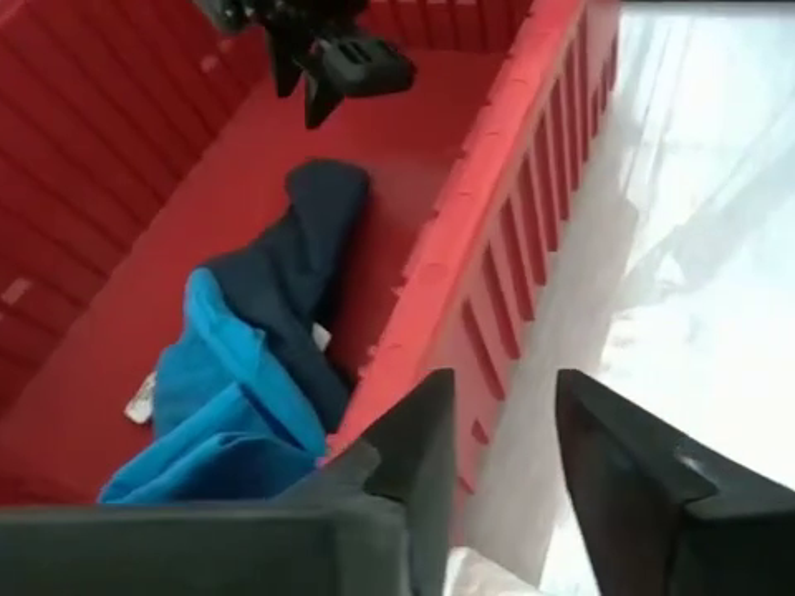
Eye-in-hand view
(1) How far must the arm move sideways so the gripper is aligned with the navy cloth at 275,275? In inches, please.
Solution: Left: 5.6 in.
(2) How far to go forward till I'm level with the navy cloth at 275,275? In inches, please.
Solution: About 10.9 in.
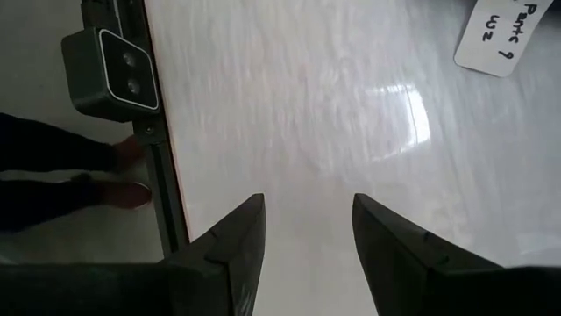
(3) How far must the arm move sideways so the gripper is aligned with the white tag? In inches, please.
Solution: Right: 5.3 in.
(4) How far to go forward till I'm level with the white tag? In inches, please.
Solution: About 4.2 in.
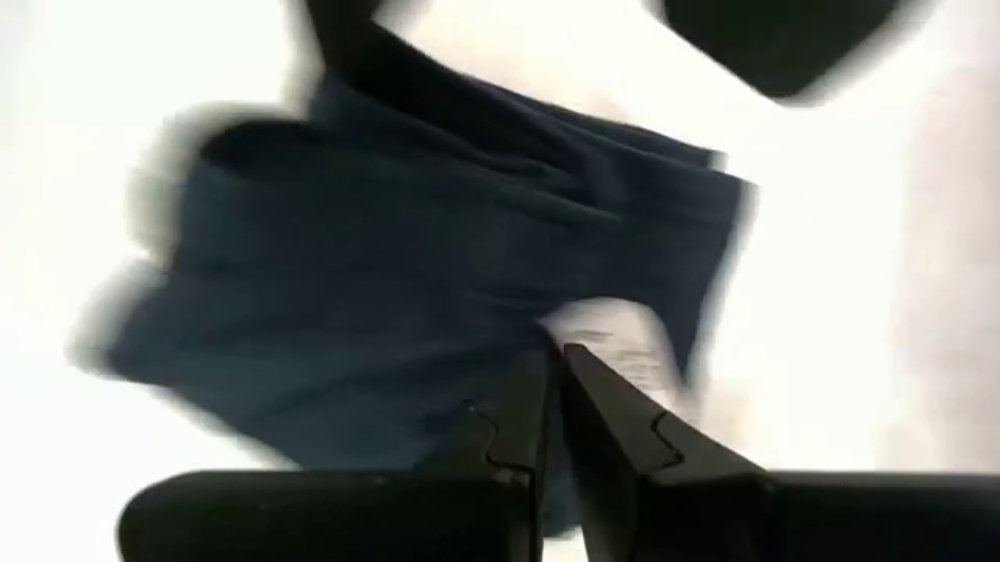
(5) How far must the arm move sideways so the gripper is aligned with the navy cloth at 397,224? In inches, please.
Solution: Left: 2.2 in.
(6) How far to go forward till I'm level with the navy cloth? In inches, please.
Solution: About 5.0 in.
